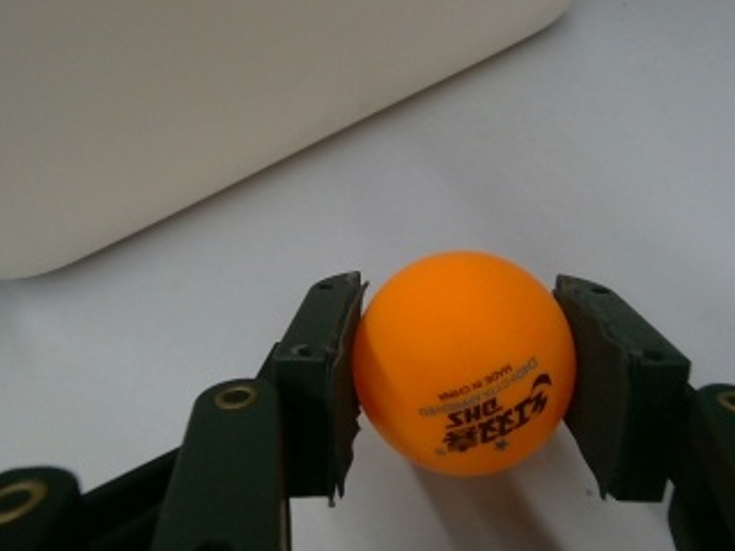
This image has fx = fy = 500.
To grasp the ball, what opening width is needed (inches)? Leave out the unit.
1.3
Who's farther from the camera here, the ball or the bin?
bin
